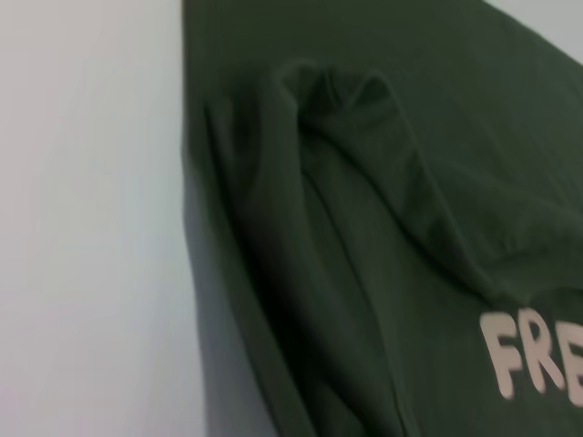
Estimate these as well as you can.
Find the depth of the spot at [68, 383].
Options: 0.387m | 0.187m | 0.802m
0.187m
Now determine: the spot at [547, 20] or the spot at [69, 388], which is farther from the camera?
Options: the spot at [547, 20] | the spot at [69, 388]
the spot at [547, 20]
What is the direct line distance between the spot at [579, 66] and the spot at [69, 388]?
Options: 1.045m | 0.566m | 1.931m | 3.567m
0.566m
What's the camera's distance to the spot at [574, 69]?
Options: 1.387m | 2.201m | 0.874m | 0.550m
0.550m
How far is it from the spot at [574, 69] over to the spot at [45, 334]?
Options: 0.547m | 0.847m
0.547m
When you look at this picture and think about how far things are from the camera, which would you say is nearer, the spot at [579, 66] or the spot at [45, 334]?
Options: the spot at [45, 334] | the spot at [579, 66]
the spot at [45, 334]
how far the spot at [68, 383] from the spot at [34, 335]
Options: 0.020m | 0.042m | 0.089m
0.020m
What distance separates the spot at [34, 335] from the camera?
Options: 0.086m | 0.186m | 0.403m
0.186m
